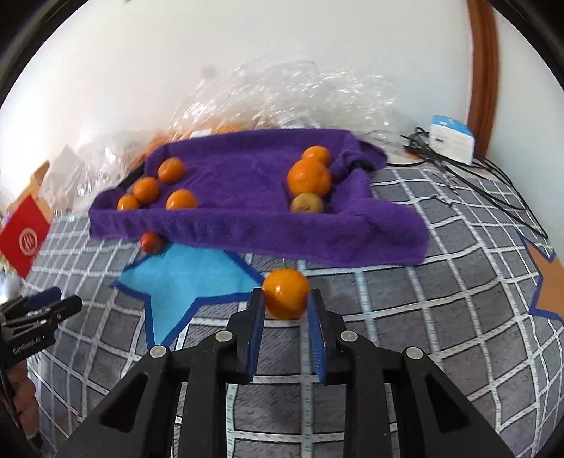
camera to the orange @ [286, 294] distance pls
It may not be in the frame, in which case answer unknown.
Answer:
Approximately 11 centimeters.
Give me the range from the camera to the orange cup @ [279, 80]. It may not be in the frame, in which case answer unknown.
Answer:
unknown
